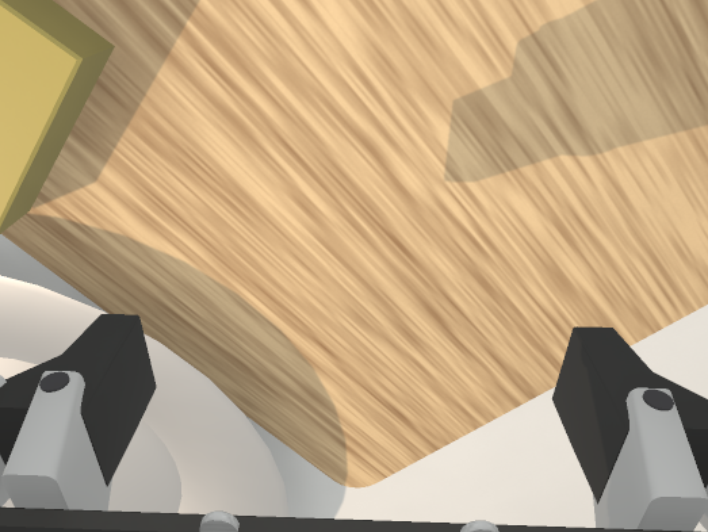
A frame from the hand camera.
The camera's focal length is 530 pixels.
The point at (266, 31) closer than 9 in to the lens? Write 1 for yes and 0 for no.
1

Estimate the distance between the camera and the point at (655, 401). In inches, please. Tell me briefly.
The camera is 3.4 in from the point at (655, 401).

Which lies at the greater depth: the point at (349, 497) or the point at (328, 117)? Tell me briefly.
That would be the point at (349, 497).

